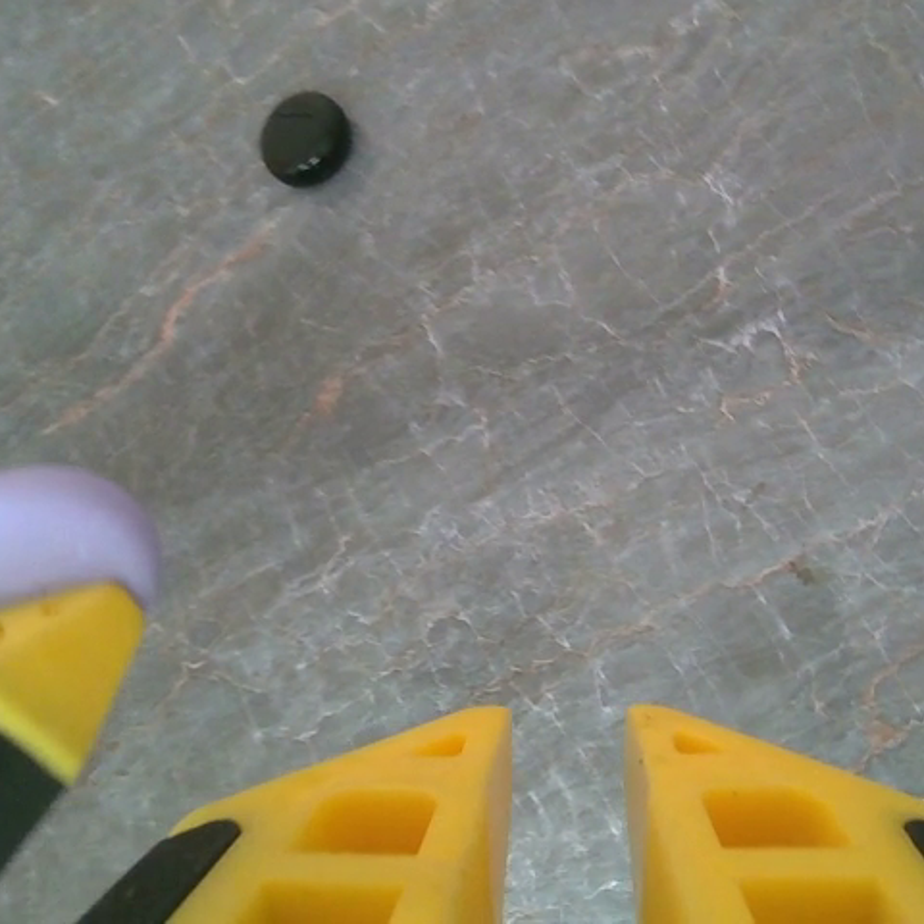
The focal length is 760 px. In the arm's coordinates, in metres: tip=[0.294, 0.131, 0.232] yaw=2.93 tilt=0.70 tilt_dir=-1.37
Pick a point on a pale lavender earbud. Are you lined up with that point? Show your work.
Pale lavender earbud: at (39, 530)
Where the gripper would land if it went straight down: (744, 636)
Gap right in the image ≈ -0.130 m
Gap up in the image ≈ 0.031 m
Image right, in the arm's axes = (cos(yaw), sin(yaw)) = (cos(2.93), sin(2.93)) = (-0.978, 0.210)
Image up, in the arm's axes = (-sin(yaw), cos(yaw)) = (-0.210, -0.978)
Move = gap right · image right + gap up · image up = -0.130 · (-0.978, 0.210) + 0.031 · (-0.210, -0.978) = (0.121, -0.058) m
Goal = tip + move = (0.294, 0.131) + (0.121, -0.058) = (0.415, 0.073) m
Distance to move = √(0.121² + (-0.058)²) = 0.134 m
Lined up (within 0.02 m)? 0.134 ≥ 0.02, so no
